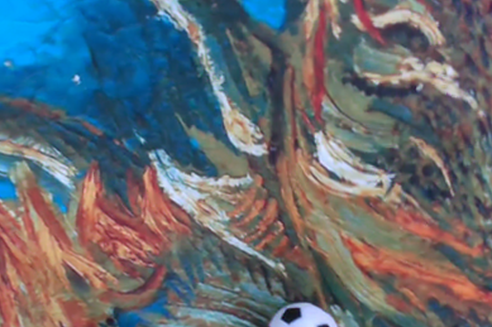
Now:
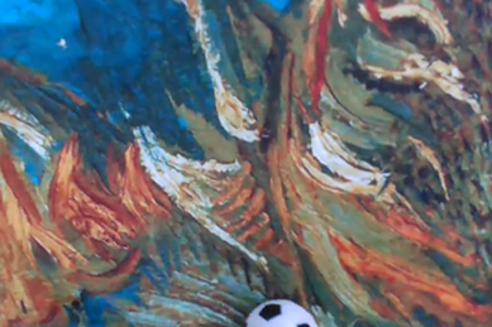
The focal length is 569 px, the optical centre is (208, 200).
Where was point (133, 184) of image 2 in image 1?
[153, 205]
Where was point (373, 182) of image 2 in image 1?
[380, 184]
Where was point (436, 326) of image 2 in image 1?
[451, 315]
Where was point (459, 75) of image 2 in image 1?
[454, 73]
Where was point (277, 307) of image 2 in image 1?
[297, 310]
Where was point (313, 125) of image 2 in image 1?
[317, 134]
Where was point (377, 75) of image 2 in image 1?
[375, 81]
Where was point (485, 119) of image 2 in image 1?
[482, 114]
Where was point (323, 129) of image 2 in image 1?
[327, 137]
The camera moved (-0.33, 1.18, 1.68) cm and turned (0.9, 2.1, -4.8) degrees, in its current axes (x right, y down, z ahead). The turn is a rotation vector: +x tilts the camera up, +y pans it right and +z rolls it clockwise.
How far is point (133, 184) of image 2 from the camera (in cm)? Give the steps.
In image 1: (153, 205)
Lens distortion: small
Without the rotation = (153, 205) rotated by (-0.9, -2.1, 4.8) degrees = (131, 208)
Parallax in y = 208 - 184 = 24 px
Pixels from centre = 208 - 200 = 8 px
Depth = (focal length * move down - pixels from centre * move ahead) / parallax = (569 * 1.18 - 8 * 1.68) / 24 = (671.42 - 13.44) / 24 = 657.98 / 24 = 27.4 cm
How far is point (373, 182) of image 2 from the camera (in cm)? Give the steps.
In image 1: (380, 184)
Lens distortion: small
Without the rotation = (380, 184) rotated by (-0.9, -2.1, 4.8) degrees = (358, 206)
Parallax in y = 206 - 182 = 24 px
Pixels from centre = 206 - 200 = 6 px
Depth = (focal length * move down - pixels from centre * move ahead) / parallax = (569 * 1.18 - 6 * 1.68) / 24 = (671.42 - 10.08) / 24 = 661.34 / 24 = 27.6 cm
